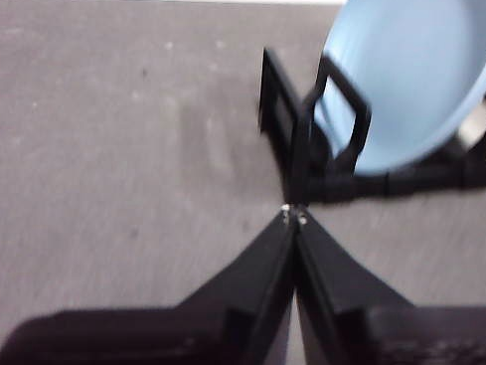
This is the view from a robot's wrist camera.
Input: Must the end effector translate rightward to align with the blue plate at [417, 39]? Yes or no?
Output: yes
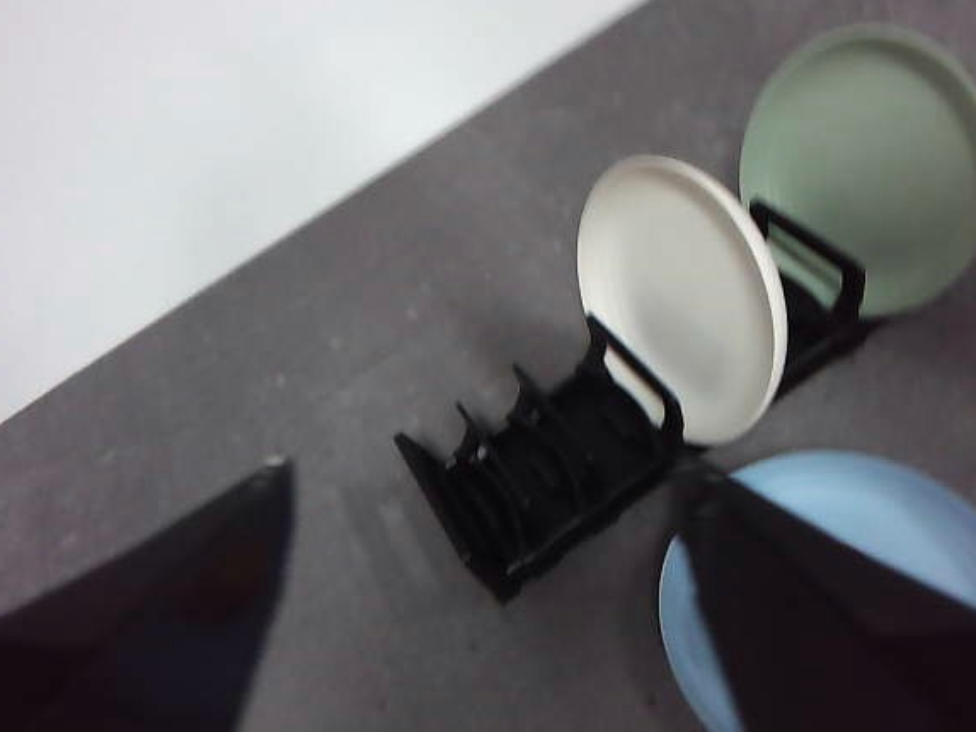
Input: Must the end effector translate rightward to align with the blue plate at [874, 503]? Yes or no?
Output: yes
